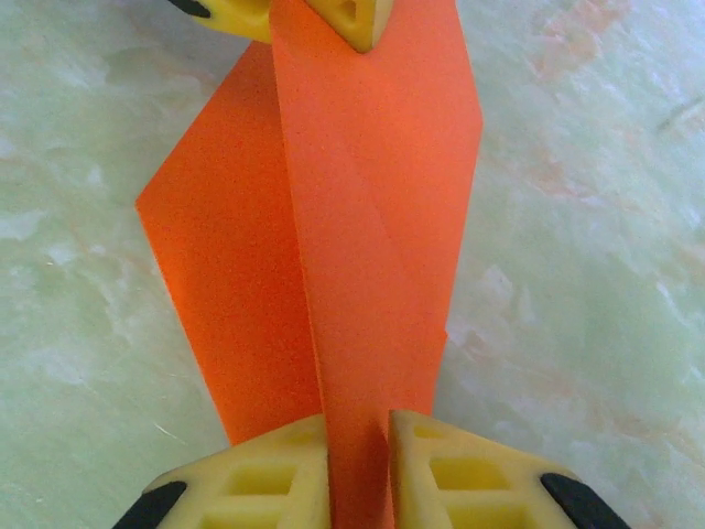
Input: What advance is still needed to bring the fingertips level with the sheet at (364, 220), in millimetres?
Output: 27
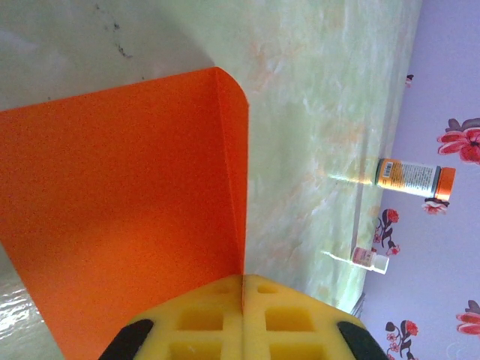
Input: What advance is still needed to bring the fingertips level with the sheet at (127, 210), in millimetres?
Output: 20
